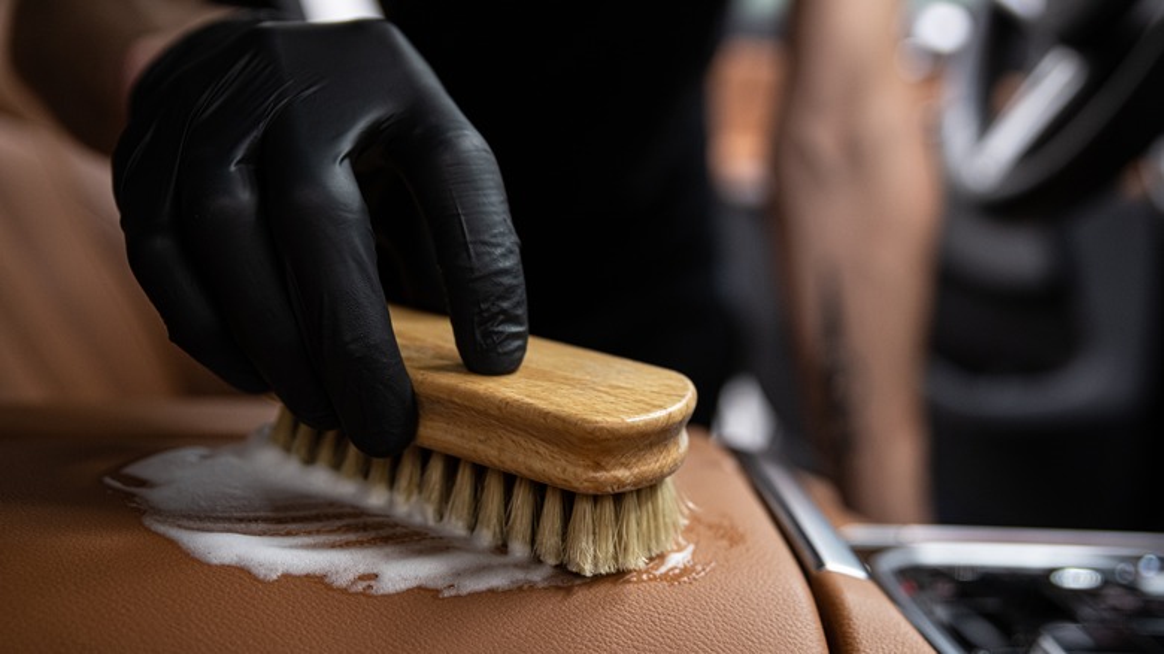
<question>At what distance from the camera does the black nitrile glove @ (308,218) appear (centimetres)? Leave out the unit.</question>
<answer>42.3</answer>
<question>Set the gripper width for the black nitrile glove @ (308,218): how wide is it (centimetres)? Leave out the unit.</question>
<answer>11.9</answer>
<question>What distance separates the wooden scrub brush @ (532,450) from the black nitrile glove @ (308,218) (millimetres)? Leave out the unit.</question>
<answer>103</answer>
